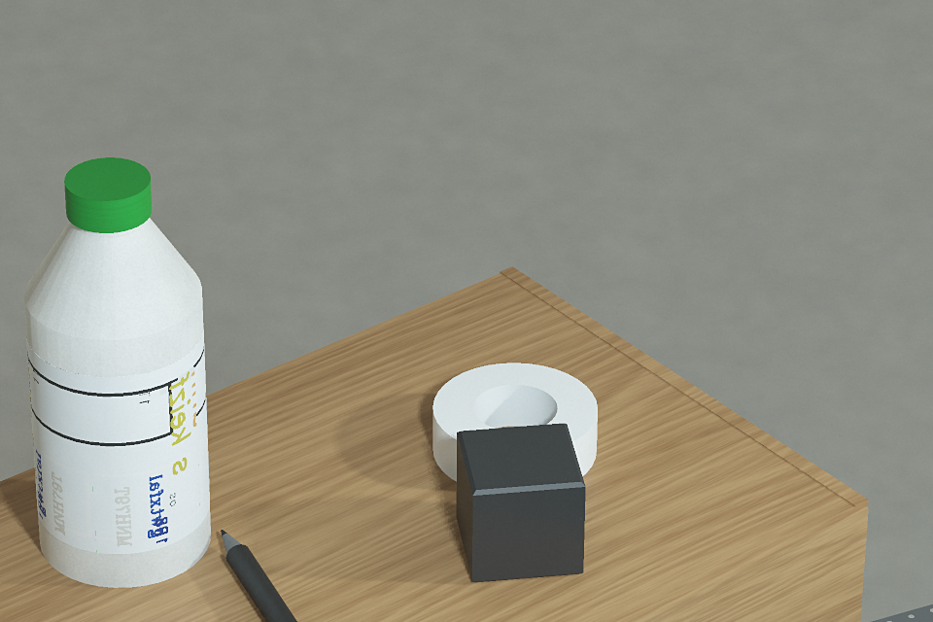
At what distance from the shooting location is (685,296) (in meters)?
3.875

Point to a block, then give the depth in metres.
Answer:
(520, 502), 1.430 metres

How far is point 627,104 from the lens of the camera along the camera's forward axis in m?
4.197

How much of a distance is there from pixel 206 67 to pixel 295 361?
271.2 cm

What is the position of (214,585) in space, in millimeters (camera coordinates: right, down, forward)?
(-91, 99, 1445)

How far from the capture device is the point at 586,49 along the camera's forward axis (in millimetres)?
4300

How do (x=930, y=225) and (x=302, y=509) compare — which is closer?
(x=302, y=509)

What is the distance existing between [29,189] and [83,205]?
268.4 cm

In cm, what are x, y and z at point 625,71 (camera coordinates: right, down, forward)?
(17.0, -25.6, 425.8)

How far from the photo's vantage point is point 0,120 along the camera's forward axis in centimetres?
416.3

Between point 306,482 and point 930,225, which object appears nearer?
point 306,482

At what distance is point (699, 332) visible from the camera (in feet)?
12.535

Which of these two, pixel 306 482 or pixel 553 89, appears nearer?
pixel 306 482

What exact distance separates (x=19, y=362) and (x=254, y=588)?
2366 millimetres

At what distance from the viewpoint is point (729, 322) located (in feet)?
12.589

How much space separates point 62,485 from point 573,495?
0.183 m

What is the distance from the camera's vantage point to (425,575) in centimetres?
145.1

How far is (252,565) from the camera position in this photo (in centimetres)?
144.0
